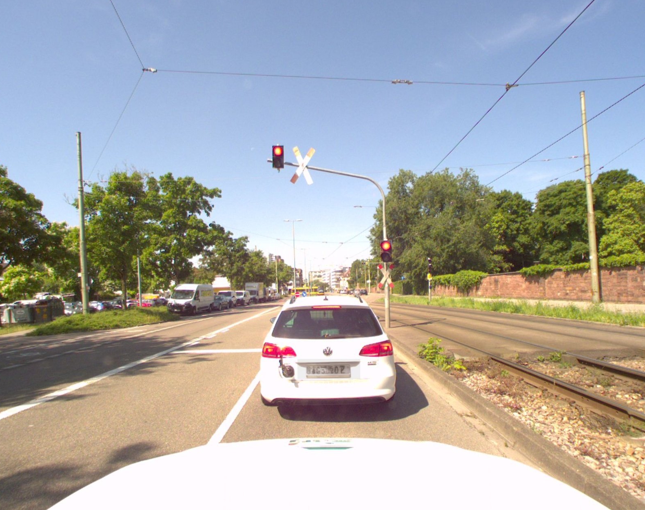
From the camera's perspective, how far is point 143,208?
1011 inches

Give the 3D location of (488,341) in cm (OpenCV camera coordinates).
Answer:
(393, 205, 932)

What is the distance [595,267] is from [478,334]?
13350 mm

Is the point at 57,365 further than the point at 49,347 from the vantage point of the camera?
No

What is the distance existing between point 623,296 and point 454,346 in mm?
15448

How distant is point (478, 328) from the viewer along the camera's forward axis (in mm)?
12212

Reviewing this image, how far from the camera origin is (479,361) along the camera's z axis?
731 centimetres

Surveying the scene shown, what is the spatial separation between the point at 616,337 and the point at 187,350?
416 inches

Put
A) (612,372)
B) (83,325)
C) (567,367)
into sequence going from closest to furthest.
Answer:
(612,372) < (567,367) < (83,325)

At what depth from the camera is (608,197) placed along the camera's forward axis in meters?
80.0

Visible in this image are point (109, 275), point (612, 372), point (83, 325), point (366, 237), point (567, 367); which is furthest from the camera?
point (366, 237)

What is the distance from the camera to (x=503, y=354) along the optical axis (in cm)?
787

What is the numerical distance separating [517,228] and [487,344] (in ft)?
250

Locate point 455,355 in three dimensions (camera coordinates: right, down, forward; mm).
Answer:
(2699, 2040, 7955)

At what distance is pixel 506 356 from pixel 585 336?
3.32 meters

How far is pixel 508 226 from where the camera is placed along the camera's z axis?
76661 mm

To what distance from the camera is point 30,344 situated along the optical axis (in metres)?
14.0

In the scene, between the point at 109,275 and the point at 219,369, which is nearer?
the point at 219,369

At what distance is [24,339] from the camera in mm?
16714

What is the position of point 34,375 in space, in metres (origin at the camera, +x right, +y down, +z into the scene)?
(-5.85, 2.41, 7.74)

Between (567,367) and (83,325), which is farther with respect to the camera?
(83,325)

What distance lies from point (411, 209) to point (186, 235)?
33012 mm

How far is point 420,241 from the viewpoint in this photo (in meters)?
51.4
